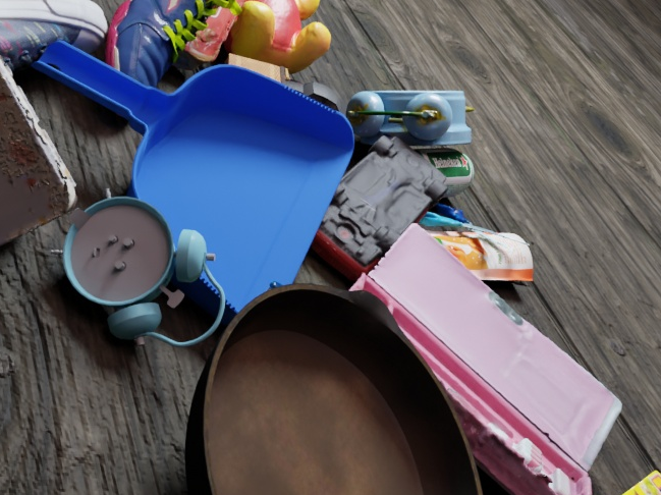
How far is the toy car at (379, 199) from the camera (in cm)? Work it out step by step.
Opposite edges: (321, 257), (423, 155)
Physical span across the line of sight ≈ 13.4 cm
Span in pixels = √((423 − 321)² + (257 − 155)²) = 144 px
Focal length ≈ 930 px
Distance = focal length × physical span / span in pixels = 930 × 13.4 / 144 = 86.5 cm
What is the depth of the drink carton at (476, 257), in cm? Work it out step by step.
Opposite edges: (428, 232), (532, 280)
Physical span across the line of sight ≈ 11.3 cm
Span in pixels = √((532 − 428)² + (280 − 232)²) = 115 px
Distance = focal length × physical span / span in pixels = 930 × 11.3 / 115 = 91.4 cm
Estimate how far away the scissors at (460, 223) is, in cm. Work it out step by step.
Opposite edges: (419, 223), (523, 239)
Physical span across the line of sight ≈ 10.6 cm
Span in pixels = √((523 − 419)² + (239 − 223)²) = 105 px
Distance = focal length × physical span / span in pixels = 930 × 10.6 / 105 = 93.9 cm
